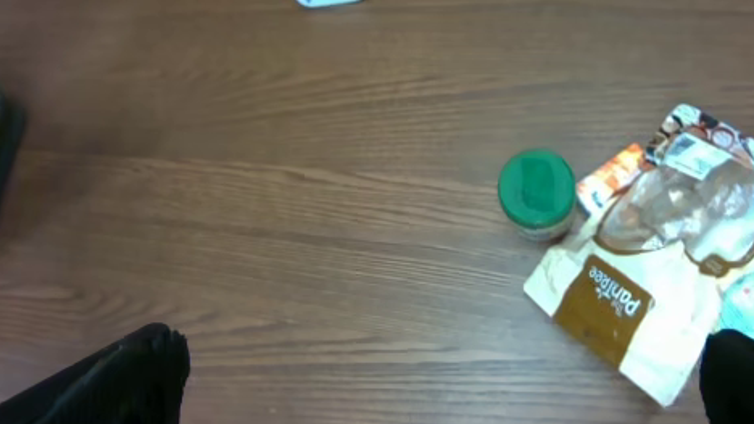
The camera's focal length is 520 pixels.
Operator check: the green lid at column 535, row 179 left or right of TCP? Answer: right
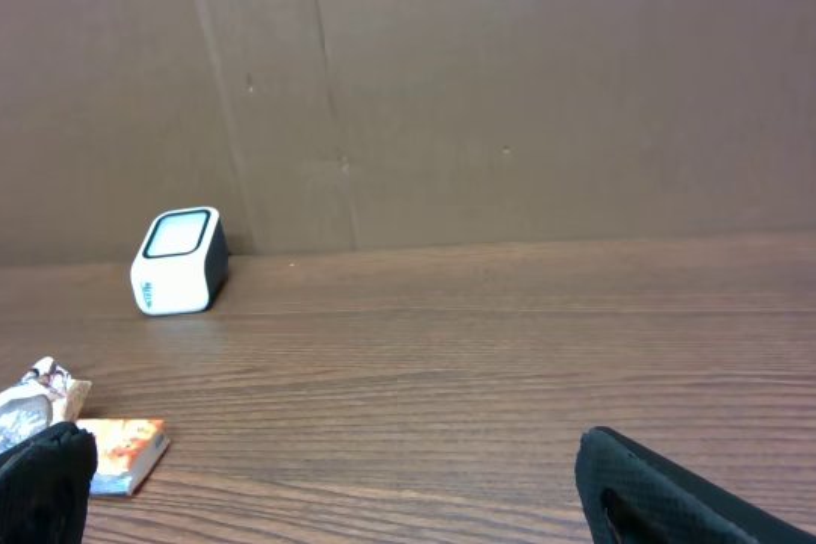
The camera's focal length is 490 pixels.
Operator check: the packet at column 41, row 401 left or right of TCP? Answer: left
